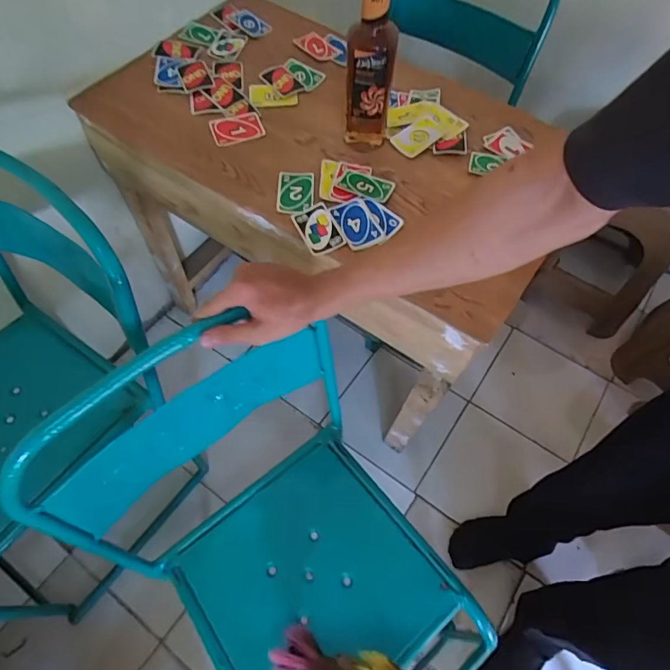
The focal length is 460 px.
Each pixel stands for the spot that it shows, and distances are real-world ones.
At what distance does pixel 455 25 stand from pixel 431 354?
79.8 centimetres

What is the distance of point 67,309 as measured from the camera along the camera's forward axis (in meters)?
1.213

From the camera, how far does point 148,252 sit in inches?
44.82

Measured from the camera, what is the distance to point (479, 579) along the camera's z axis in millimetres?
1032

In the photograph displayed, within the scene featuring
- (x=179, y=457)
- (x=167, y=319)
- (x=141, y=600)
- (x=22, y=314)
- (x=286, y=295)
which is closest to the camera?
(x=286, y=295)

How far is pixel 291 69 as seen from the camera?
83.6cm

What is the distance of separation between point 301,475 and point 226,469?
0.462 metres

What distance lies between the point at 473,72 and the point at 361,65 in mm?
556

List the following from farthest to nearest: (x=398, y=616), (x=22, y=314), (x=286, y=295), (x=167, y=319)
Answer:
(x=167, y=319) > (x=22, y=314) > (x=398, y=616) > (x=286, y=295)

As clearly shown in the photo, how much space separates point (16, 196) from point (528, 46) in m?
1.041

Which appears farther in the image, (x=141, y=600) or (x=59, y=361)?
(x=141, y=600)

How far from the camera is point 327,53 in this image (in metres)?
0.869

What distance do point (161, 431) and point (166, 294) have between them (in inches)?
32.07

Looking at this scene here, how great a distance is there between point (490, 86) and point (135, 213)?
0.840 m

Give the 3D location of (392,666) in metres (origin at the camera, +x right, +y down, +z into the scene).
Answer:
(0.069, 0.397, 0.548)

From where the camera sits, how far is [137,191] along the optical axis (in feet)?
2.845

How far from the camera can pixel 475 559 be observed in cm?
107.0

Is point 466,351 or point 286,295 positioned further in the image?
point 466,351

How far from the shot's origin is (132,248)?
1.112m

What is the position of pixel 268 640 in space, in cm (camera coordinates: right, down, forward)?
(-9.5, 43.3, 64.9)

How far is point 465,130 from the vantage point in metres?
0.774

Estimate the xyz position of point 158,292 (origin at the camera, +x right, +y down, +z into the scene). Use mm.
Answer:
(-488, -118, 1267)
